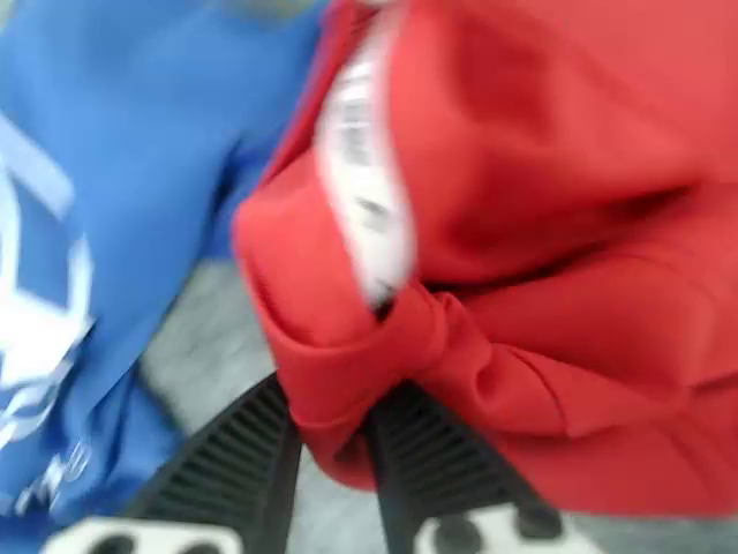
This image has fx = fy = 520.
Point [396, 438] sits 10 centimetres from the camera.
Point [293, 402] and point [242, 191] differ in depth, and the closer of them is point [293, 402].
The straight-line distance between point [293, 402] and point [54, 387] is 11 centimetres.
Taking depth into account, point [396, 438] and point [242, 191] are 11 centimetres apart.
